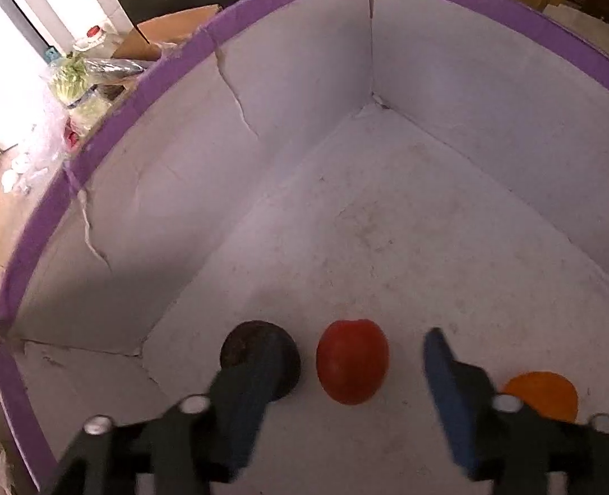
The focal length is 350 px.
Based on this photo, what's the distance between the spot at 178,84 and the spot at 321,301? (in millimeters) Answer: 134 mm.
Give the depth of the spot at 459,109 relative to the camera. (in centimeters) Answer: 17.4 cm.
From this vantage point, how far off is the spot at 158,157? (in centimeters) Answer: 14.6 cm.
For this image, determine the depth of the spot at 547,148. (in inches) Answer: 5.6 in.
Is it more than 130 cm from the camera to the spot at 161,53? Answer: No.
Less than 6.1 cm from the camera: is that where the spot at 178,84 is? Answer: No.
